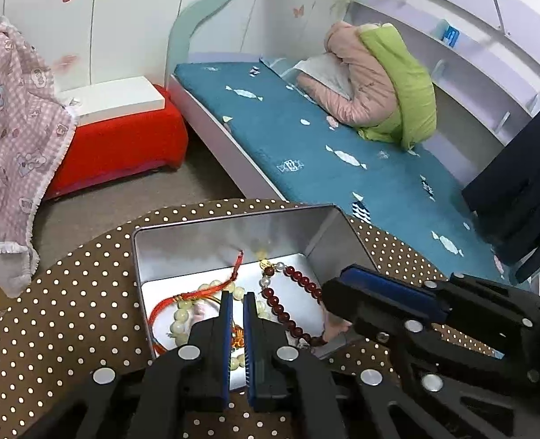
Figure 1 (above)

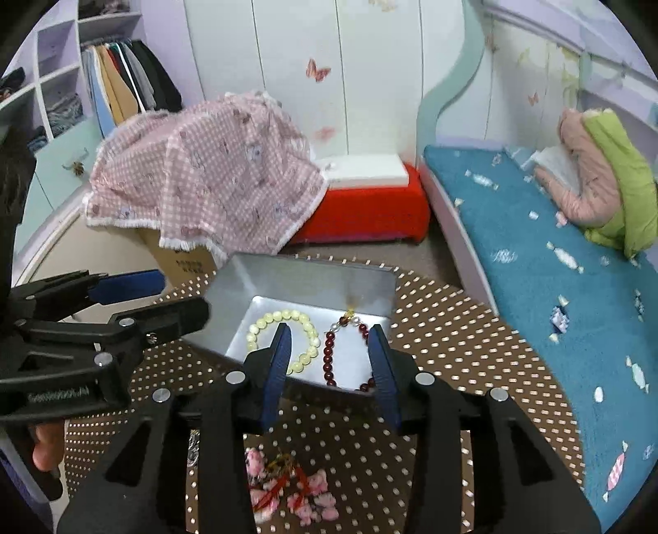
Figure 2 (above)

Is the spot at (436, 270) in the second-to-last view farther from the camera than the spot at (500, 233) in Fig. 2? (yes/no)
No
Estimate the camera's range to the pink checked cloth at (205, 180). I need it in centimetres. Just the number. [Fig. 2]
66.3
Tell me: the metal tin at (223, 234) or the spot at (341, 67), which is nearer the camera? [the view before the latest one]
metal tin at (223, 234)
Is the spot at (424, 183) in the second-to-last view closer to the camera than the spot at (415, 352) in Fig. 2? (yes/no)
No
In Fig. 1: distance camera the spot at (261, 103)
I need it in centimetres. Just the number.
105.7
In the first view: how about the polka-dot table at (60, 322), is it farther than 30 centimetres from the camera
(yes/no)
No
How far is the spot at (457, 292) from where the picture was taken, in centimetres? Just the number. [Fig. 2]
23.6
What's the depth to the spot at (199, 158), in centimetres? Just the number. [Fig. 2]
62.3
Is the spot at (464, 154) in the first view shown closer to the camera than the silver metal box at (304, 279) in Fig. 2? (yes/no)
No
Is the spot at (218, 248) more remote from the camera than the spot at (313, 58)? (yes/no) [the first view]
No
